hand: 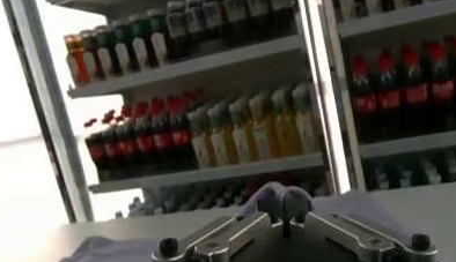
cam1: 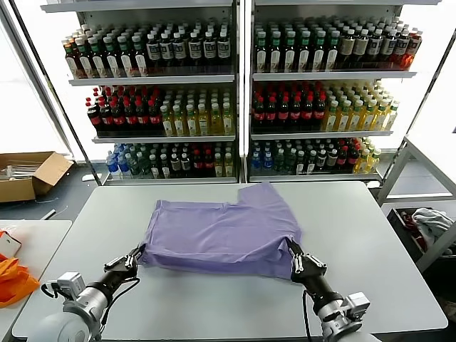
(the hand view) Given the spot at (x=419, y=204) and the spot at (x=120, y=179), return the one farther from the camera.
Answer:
spot at (x=120, y=179)
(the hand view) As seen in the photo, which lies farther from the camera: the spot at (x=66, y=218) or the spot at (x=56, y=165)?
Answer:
spot at (x=66, y=218)
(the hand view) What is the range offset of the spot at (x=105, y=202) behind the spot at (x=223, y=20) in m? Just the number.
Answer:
1.12
